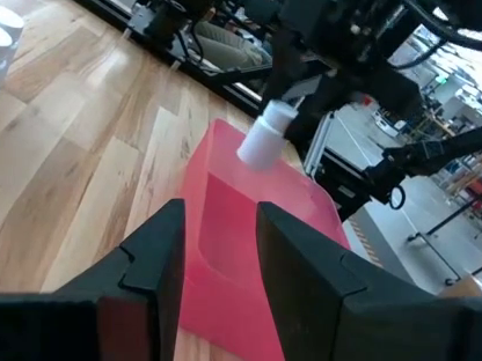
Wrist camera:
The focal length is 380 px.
Need the left-right offset of the white pill bottle wrt the fingertips. Give it in inches.
2.5 inches to the right

how far forward along the tool axis is the white pill bottle relative to the finger tips
Give it in inches.
11.1 inches

